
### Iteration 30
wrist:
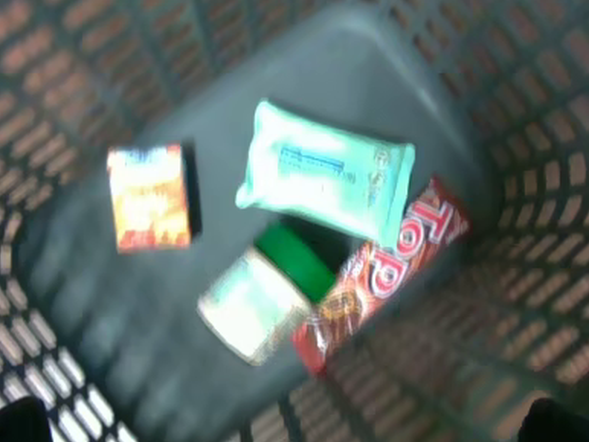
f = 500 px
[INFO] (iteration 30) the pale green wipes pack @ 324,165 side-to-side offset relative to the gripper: 3.2 centimeters right

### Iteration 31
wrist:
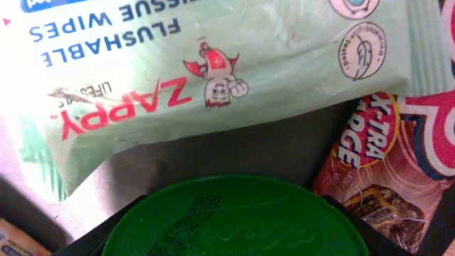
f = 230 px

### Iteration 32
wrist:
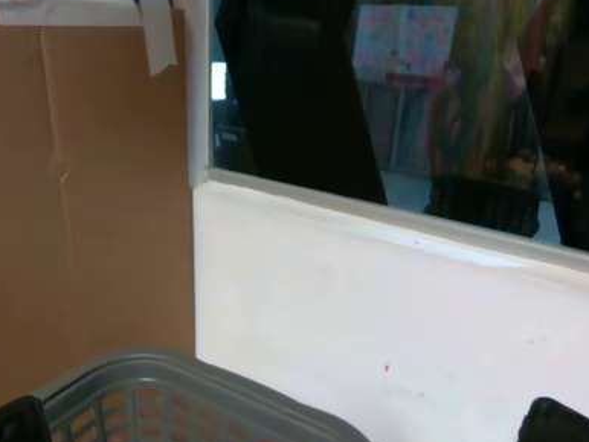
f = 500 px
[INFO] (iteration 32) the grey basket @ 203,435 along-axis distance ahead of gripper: 28.6 centimeters
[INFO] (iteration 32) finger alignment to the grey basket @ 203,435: 7.6 centimeters left, 30.4 centimeters down
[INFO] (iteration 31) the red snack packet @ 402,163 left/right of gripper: Right
